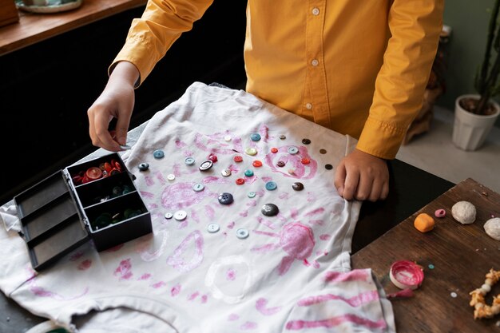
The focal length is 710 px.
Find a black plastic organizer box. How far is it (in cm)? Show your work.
Position in the image: (81, 209)
Edges: (20, 231), (138, 192)
Size in pixels = √((138 - 20)² + (231 - 192)²) = 124 px
Physical size ≈ 16.5 cm
Depth = focal length × physical size / size in pixels = 710 × 16.5 / 124 = 94.5 cm
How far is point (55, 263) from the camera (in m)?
0.895
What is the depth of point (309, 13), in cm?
108.2
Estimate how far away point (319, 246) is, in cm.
91.3
